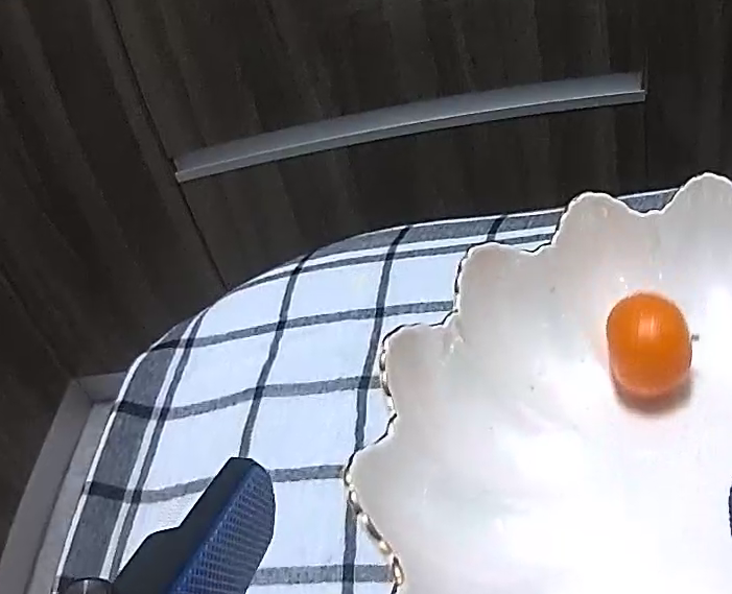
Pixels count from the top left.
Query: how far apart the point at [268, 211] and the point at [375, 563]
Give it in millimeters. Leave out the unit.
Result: 622
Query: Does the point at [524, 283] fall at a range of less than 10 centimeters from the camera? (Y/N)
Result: N
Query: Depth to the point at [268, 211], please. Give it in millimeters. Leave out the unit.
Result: 819
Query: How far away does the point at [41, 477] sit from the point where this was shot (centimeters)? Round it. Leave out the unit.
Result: 95
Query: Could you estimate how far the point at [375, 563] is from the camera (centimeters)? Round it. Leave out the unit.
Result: 25
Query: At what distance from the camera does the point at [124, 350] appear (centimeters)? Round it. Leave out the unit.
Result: 101
